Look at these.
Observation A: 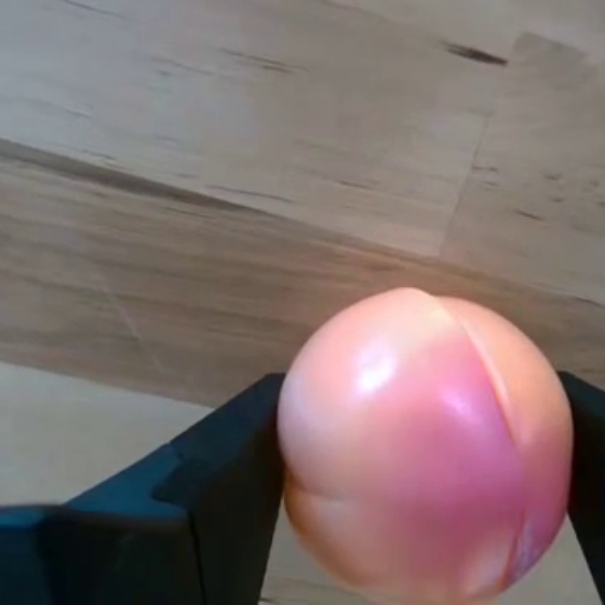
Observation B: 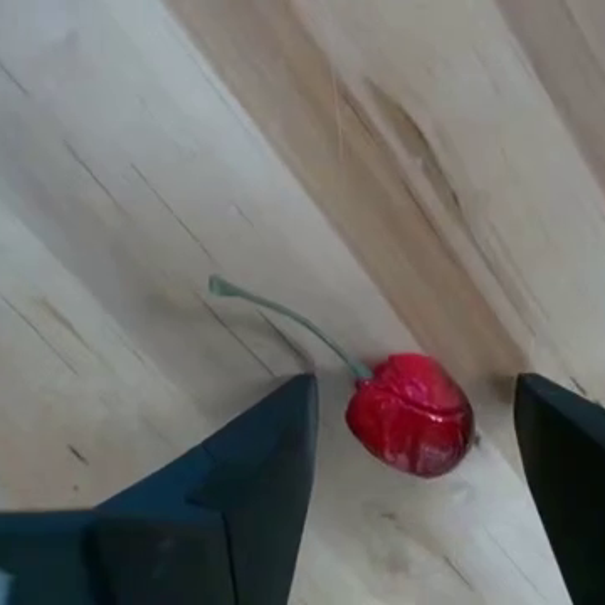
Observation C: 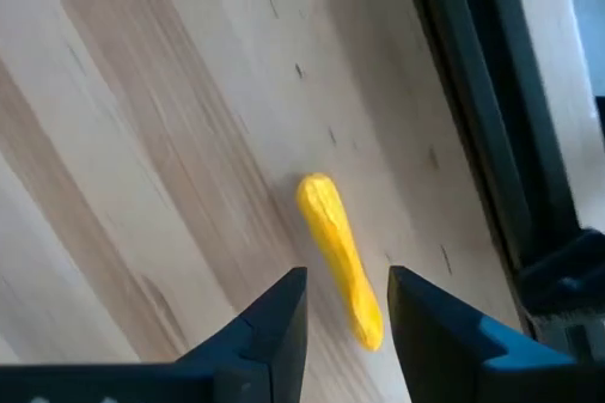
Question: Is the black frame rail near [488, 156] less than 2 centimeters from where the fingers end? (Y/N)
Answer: N

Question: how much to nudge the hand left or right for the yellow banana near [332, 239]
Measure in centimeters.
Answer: left 0.5 centimeters

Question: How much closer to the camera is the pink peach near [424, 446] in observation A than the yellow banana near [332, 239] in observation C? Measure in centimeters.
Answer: 5.4 centimeters

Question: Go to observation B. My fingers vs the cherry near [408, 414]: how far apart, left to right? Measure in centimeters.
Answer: left 0.4 centimeters

